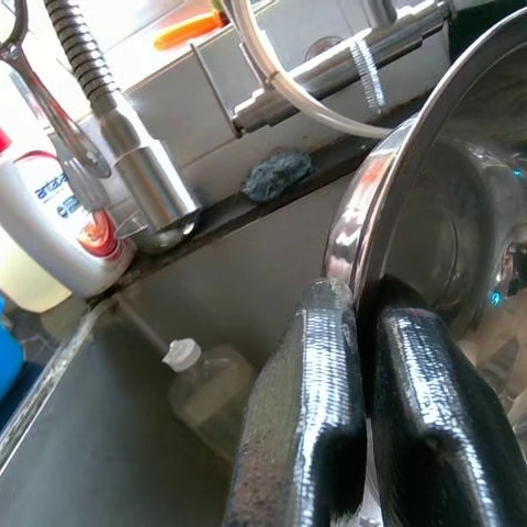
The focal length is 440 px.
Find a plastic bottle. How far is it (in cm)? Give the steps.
Position in the image: (25, 191)
Edges: (9, 234), (67, 180)
Span in pixels = √((67 − 9)² + (234 − 180)²) = 79 px
Physical span ≈ 6.7 cm
Depth = focal length × physical span ÷ span in pixels = 440 × 6.7 ÷ 79 = 37.3 cm
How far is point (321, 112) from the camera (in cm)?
32.8
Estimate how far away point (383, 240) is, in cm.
8.8
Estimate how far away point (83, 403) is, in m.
0.33
